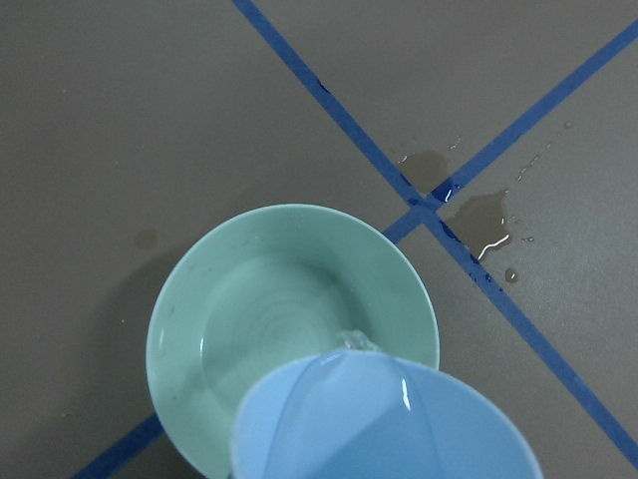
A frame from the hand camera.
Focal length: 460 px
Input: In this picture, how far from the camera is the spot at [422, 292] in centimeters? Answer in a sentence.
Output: Relative to the camera, the spot at [422, 292] sits at a depth of 20.1 cm.
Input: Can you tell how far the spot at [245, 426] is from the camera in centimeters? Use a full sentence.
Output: The distance between the camera and the spot at [245, 426] comes out to 15.3 cm.
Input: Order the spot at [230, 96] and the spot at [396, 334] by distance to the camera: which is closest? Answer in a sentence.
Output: Measured from the camera, the closer of the spot at [230, 96] and the spot at [396, 334] is the spot at [396, 334].
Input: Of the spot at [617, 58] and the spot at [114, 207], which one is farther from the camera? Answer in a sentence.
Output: Looking at the spot at [114, 207] and the spot at [617, 58], the one further back is the spot at [617, 58].
